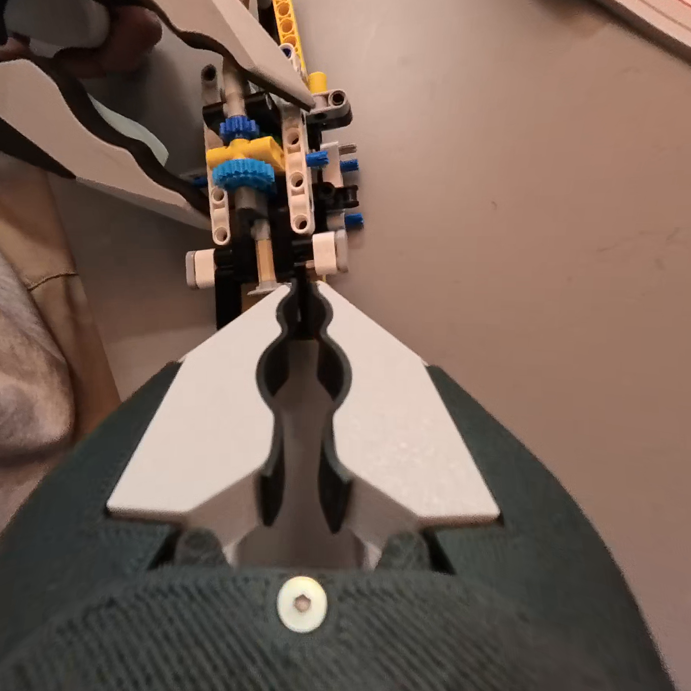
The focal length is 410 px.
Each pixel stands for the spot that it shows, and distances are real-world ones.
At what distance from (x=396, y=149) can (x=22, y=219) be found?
0.25 meters

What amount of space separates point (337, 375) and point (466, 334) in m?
0.09

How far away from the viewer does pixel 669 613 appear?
15.4cm

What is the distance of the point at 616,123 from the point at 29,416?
30.5 centimetres

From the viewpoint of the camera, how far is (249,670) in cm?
4.6

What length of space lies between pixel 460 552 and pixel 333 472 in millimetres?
23

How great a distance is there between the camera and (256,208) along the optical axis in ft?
0.46

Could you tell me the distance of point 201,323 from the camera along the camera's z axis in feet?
0.63

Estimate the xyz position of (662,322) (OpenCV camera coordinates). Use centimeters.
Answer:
(11.4, -1.0, 16.3)

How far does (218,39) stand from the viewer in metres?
0.12

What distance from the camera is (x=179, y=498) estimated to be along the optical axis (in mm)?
65

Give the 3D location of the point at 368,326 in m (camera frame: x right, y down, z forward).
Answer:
(0.005, -0.006, 0.109)

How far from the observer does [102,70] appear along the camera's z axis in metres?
0.18

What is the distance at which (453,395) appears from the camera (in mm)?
90

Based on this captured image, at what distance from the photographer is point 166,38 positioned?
213mm

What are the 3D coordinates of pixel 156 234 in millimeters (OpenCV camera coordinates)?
(-100, -59, 201)
